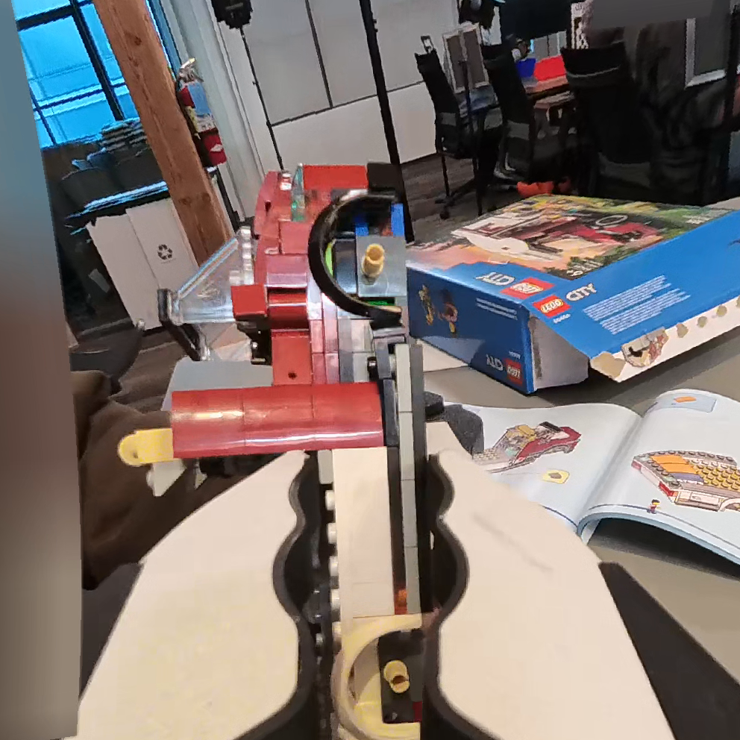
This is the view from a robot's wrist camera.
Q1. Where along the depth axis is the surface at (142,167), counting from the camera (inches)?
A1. about 180.6 in

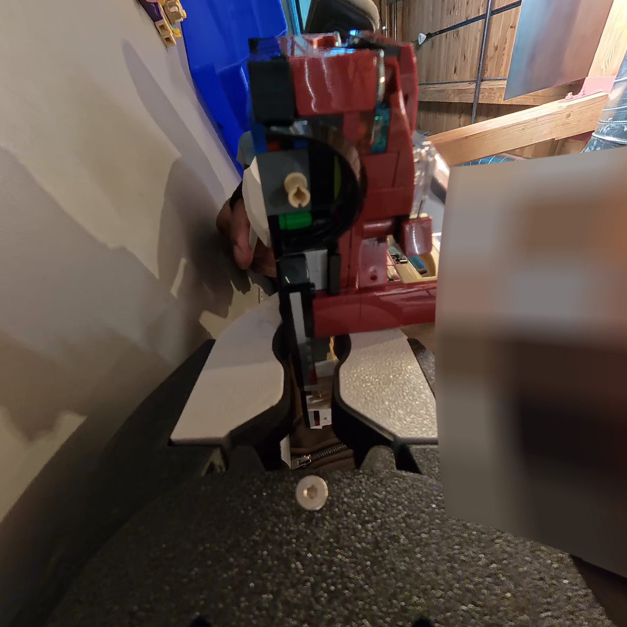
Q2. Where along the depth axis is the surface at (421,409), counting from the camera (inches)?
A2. about 2.7 in

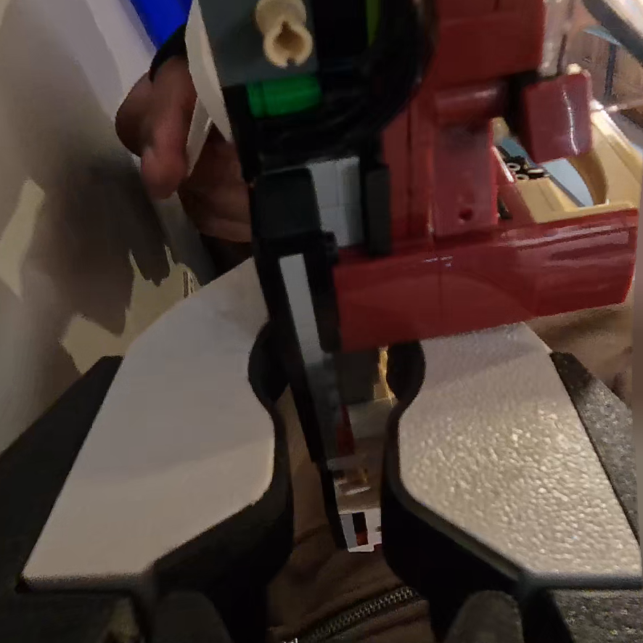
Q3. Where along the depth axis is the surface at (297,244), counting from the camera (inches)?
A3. about 3.3 in

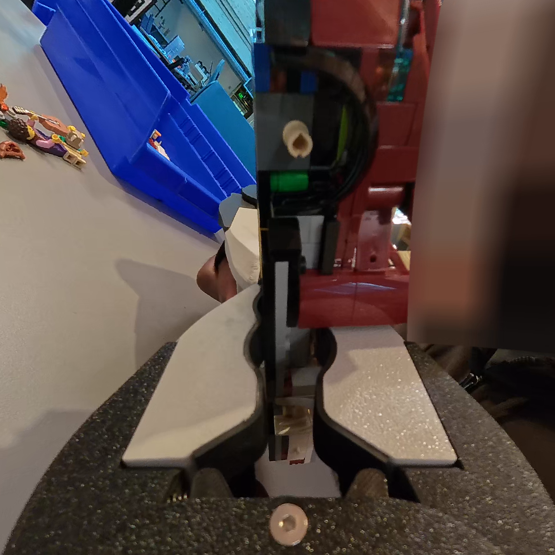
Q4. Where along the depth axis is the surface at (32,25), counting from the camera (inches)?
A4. about 19.4 in

